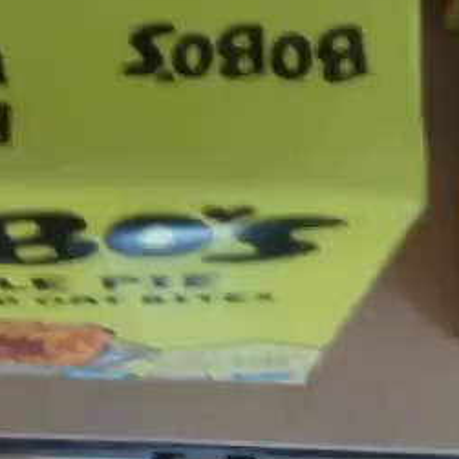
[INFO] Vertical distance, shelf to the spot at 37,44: 152mm
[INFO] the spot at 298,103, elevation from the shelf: 151mm
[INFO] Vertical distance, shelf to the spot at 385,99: 151mm
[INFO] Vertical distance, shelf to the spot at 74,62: 152mm
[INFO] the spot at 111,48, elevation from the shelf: 152mm
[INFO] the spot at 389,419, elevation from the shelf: 0mm
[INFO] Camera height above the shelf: 310mm
